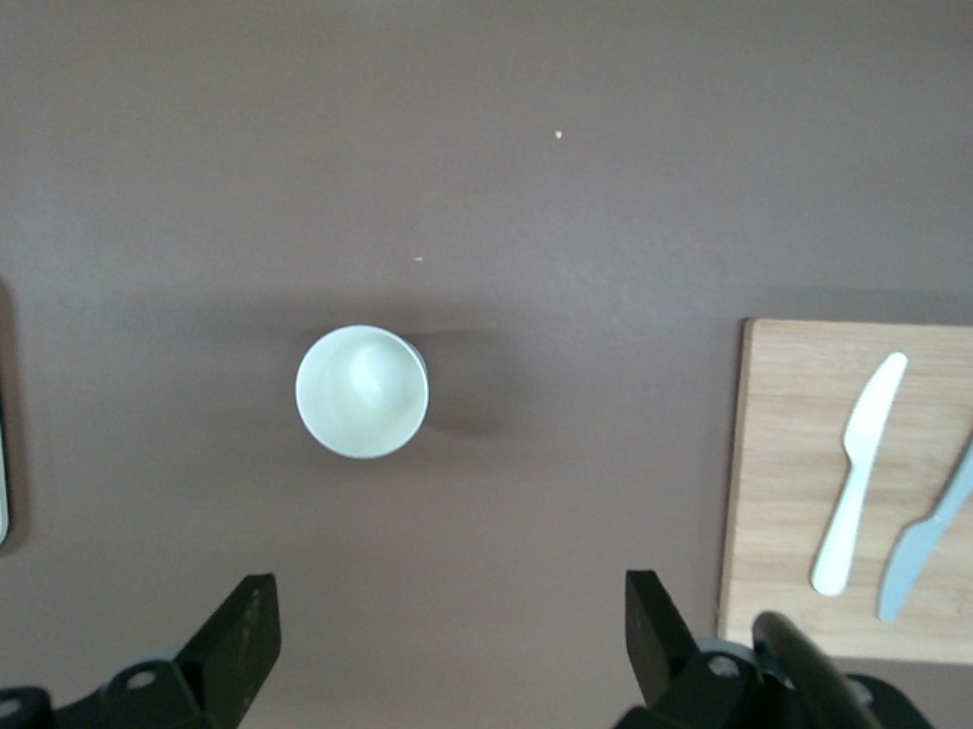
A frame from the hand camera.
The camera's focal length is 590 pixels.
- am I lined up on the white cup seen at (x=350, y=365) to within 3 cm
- No
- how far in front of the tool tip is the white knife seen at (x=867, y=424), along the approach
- 22.9 cm
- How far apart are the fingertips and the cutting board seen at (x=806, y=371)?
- 32.7 cm
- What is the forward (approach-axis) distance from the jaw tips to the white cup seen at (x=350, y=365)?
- 19.8 cm
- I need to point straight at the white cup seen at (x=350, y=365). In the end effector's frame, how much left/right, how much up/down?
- Left: 7.2 cm and up: 3.8 cm
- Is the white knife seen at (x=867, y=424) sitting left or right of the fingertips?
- Right
